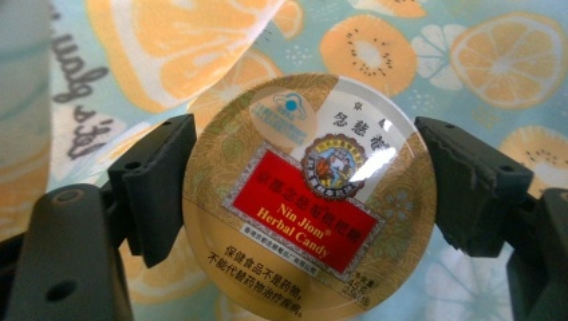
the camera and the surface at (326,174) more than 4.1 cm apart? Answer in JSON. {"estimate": true}
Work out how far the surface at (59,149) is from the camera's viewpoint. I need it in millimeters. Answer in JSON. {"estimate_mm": 120}
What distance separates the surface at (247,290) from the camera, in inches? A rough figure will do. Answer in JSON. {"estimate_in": 3}
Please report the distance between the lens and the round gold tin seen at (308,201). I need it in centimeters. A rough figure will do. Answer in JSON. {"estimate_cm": 7}
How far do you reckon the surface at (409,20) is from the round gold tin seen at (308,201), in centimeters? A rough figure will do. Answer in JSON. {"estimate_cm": 13}
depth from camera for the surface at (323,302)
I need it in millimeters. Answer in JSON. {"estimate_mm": 72}
